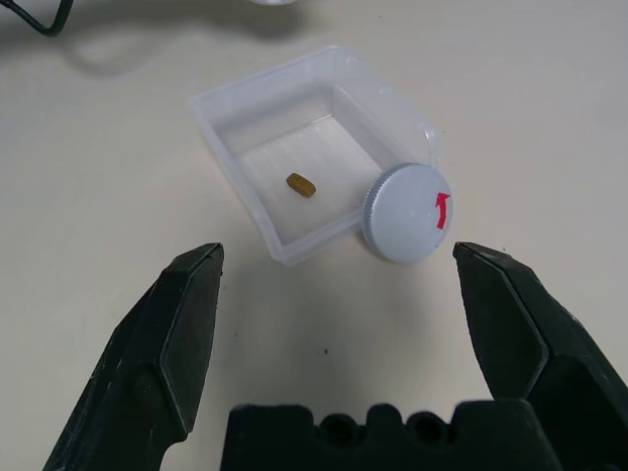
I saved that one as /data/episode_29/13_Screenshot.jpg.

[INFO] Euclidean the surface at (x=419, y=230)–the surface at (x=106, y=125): 23.8cm
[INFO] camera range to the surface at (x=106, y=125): 29.0cm
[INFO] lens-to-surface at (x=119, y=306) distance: 21.0cm
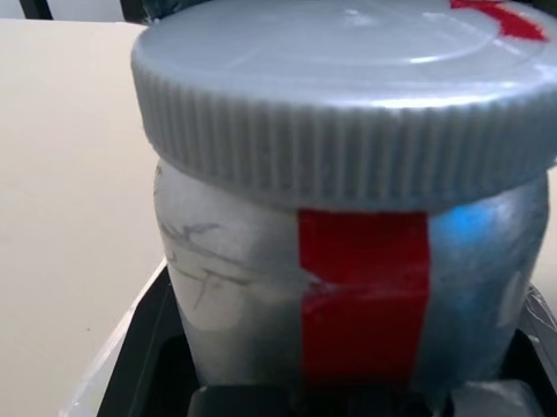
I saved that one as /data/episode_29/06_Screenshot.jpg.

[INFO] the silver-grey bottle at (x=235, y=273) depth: 6.1cm
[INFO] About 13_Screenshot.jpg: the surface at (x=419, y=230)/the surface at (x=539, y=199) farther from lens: the surface at (x=539, y=199)
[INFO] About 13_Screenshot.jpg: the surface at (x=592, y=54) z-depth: 31.3cm
